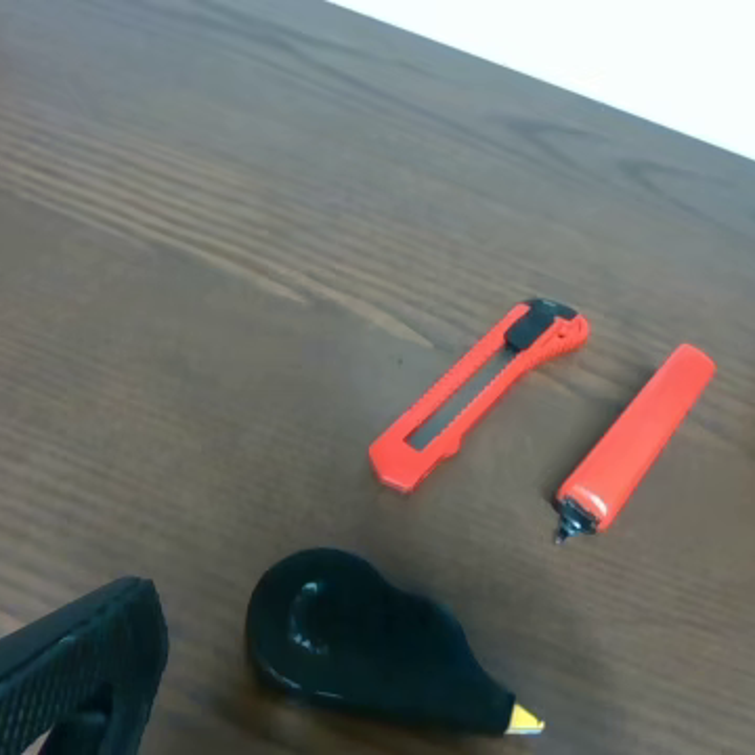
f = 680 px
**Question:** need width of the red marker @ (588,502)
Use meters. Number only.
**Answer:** 0.022

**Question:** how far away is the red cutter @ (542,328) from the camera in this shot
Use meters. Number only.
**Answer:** 0.326

